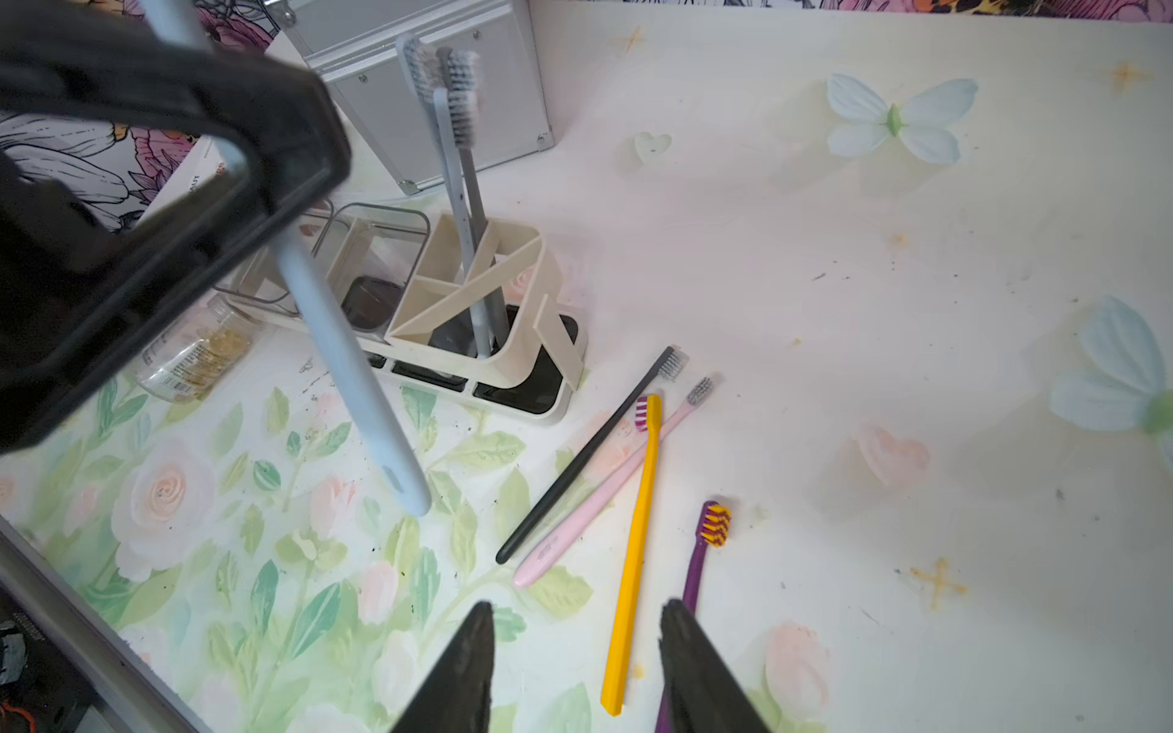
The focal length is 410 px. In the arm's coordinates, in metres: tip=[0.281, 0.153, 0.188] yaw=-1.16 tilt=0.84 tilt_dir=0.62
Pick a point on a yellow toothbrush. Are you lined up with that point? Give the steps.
Yellow toothbrush: pixel (633, 566)
Spot straight below the gripper: (641, 573)
Gap right in the picture ≈ -0.005 m
Gap up in the picture ≈ 0.003 m
Picture right, in the arm's axes = (cos(yaw), sin(yaw)) = (cos(-1.16), sin(-1.16)) = (0.399, -0.917)
Picture up, in the arm's axes = (-sin(yaw), cos(yaw)) = (0.917, 0.399)
Move = gap right * picture right + gap up * picture up = -0.005 * (0.399, -0.917) + 0.003 * (0.917, 0.399) = (0.001, 0.006) m
Target = tip + move = (0.281, 0.153) + (0.001, 0.006) = (0.282, 0.159) m
Distance to move = sqrt(0.001^2 + 0.006^2) = 0.006 m
Lined up (within 0.02 m)? 0.006 < 0.02, so yes
